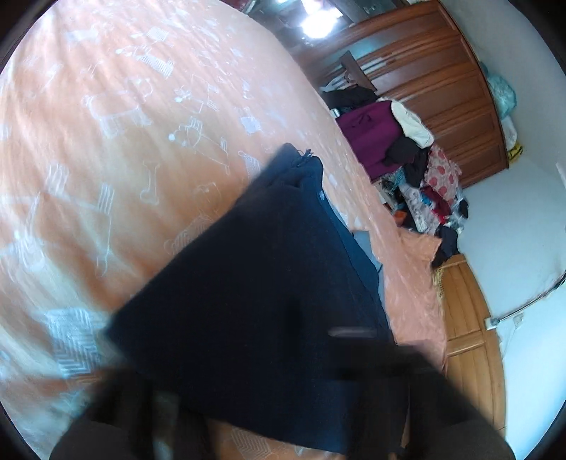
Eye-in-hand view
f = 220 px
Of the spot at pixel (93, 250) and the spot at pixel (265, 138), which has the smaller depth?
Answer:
spot at pixel (93, 250)
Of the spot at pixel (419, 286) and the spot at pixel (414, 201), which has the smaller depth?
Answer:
spot at pixel (419, 286)
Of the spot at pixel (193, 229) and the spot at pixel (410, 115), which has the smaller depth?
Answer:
spot at pixel (193, 229)
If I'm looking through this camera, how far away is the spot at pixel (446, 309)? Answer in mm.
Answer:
1101
